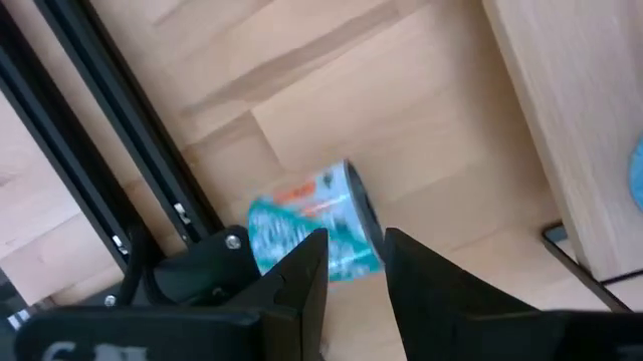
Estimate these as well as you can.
Prompt: What depth does the camera see pixel (34, 70) at?
Response: 21.4 cm.

Prompt: Between pixel (69, 85) and pixel (324, 218), what's closest to the camera?
Response: Pixel (324, 218).

Prompt: Distance of pixel (353, 118) from the lens?
Response: 20.3 cm.

Prompt: How far back from the lens is pixel (71, 300)?
Response: 25.8 cm.

